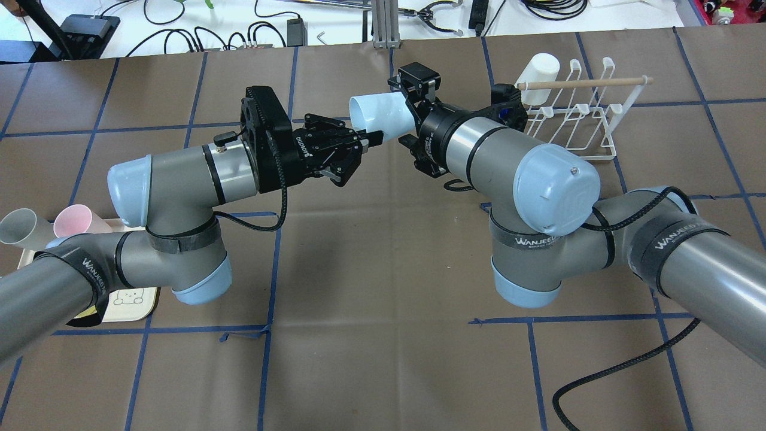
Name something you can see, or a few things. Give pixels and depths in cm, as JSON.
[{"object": "cream white ikea cup", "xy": [543, 67], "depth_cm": 81.7}, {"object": "black power adapter", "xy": [478, 12], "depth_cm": 119.1}, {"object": "aluminium frame post", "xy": [386, 36], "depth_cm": 103.6}, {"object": "white cup drying rack", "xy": [604, 127], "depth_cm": 92.3}, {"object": "reacher grabber tool", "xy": [425, 12], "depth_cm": 121.0}]
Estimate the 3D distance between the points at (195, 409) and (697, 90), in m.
1.253
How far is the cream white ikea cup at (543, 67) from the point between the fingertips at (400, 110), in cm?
37.2
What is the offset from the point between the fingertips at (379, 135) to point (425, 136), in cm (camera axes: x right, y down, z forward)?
5.7, 1.9, -9.4
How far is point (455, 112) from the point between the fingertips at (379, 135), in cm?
14.2
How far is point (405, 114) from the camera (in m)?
0.604
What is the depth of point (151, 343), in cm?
79.9
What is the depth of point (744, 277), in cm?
33.0
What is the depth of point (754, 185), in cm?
86.5
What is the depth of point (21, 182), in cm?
97.3
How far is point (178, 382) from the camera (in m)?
0.765
